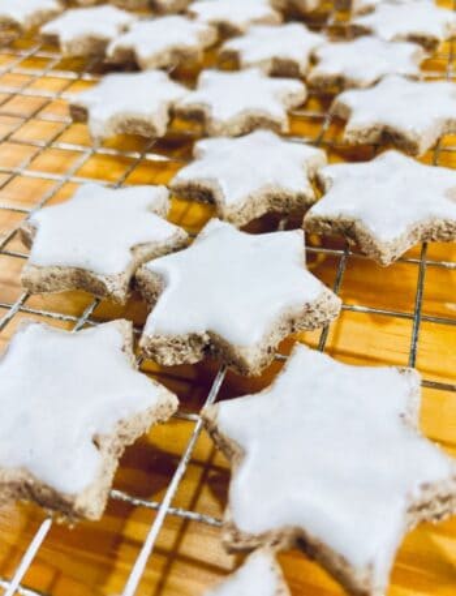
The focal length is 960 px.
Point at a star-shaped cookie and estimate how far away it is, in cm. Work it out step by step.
Pixel: (231, 298)
Edge pixels: (147, 318), (319, 282)
Span in the image = √((319 - 147)² + (318 - 282)²) = 176 px
Real span ≈ 4.8 cm
Depth = focal length × real span / span in the image = 960 × 4.8 / 176 = 26.2 cm
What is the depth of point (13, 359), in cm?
25.5
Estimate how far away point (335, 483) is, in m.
0.22
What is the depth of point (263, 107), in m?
0.34
